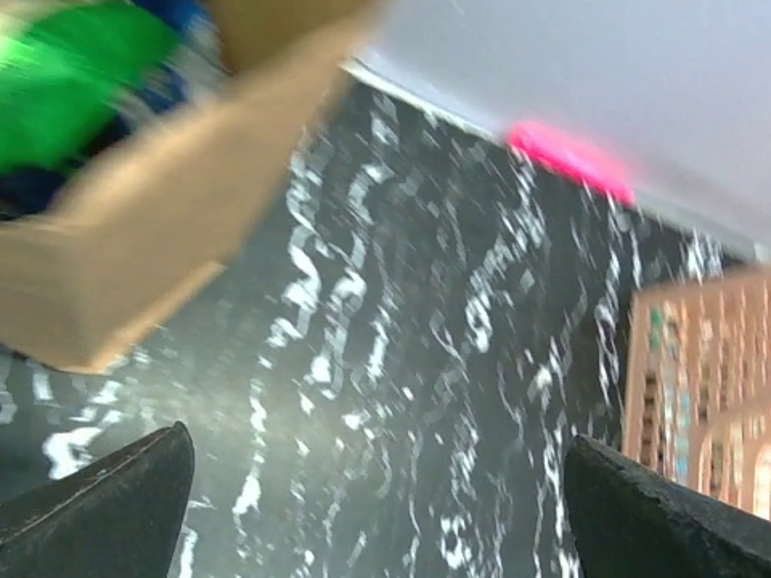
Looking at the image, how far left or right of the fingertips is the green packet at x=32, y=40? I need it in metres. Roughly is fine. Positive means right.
-0.13
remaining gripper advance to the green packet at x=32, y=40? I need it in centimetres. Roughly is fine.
15
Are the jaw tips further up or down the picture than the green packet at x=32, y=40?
down
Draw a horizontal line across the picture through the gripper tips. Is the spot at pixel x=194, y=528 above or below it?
below
